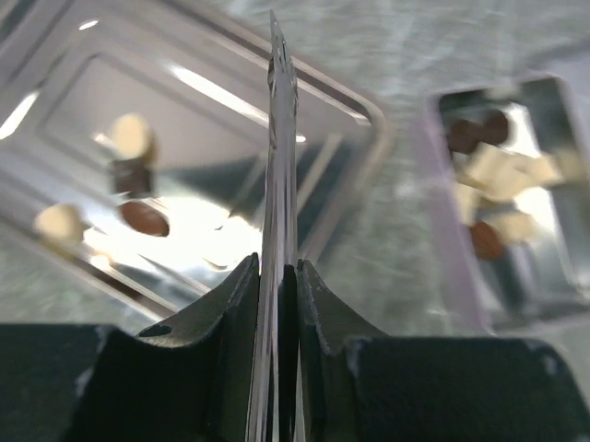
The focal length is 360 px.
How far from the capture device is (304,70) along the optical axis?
31.4 centimetres

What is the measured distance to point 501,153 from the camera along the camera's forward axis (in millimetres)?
299

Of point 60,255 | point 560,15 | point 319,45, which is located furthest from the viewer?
point 560,15

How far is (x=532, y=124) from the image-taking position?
32.2cm

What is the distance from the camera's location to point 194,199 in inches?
11.85

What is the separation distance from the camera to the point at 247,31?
316mm

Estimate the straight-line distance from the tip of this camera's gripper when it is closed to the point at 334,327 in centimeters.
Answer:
7.1

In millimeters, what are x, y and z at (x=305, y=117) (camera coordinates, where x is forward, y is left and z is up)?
(316, -10, 93)

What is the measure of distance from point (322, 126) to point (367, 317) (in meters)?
0.167

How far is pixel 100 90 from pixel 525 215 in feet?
1.238

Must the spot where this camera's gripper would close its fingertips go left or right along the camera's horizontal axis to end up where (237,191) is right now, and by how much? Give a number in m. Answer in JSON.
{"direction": "left", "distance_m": 0.041}

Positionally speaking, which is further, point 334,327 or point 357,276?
point 357,276

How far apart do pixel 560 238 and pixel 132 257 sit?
0.365 meters

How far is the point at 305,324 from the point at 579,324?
342 mm

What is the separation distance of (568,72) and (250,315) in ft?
1.319

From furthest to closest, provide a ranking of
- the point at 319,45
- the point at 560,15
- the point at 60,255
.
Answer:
1. the point at 560,15
2. the point at 319,45
3. the point at 60,255

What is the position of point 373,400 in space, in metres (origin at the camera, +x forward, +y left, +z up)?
(0.030, -0.007, -0.015)

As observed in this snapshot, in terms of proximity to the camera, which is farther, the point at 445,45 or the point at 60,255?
the point at 445,45

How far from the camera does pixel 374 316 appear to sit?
0.299 meters

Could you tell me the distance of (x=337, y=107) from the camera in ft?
1.046

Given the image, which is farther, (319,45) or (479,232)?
(319,45)

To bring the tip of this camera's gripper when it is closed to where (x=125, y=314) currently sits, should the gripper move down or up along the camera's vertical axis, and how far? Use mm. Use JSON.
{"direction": "down", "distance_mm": 53}

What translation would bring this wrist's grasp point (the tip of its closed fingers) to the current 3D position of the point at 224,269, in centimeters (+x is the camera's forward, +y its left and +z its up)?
(14.6, 5.1, -2.0)

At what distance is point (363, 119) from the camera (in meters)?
0.317

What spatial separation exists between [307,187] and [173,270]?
0.426 feet

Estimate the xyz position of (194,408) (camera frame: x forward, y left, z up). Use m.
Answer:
(0.058, 0.016, -0.030)

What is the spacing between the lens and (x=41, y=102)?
30.3cm
